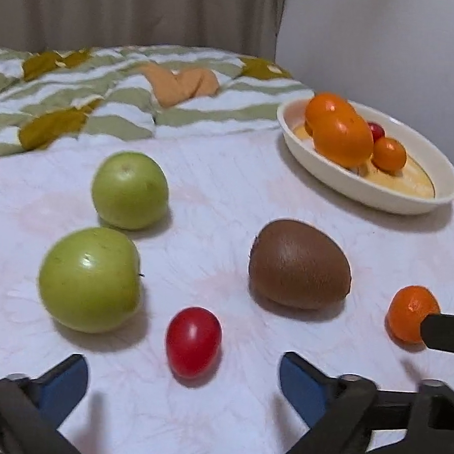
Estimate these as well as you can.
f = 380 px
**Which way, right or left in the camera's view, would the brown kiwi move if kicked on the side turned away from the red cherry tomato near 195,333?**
Left

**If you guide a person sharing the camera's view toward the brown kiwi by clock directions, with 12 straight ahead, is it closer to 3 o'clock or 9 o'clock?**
3 o'clock

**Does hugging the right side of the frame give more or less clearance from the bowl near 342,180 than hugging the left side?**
Less

